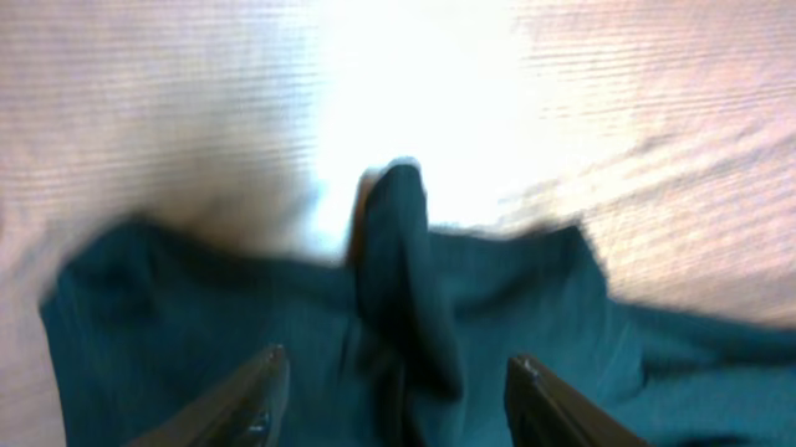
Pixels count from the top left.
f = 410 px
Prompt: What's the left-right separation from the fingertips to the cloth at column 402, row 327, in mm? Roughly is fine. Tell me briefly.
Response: Just about 2 millimetres to the right.

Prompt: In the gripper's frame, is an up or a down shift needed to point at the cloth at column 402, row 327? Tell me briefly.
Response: Move the gripper down.

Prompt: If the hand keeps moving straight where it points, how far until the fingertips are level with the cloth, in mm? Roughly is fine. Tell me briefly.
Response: 84 millimetres.

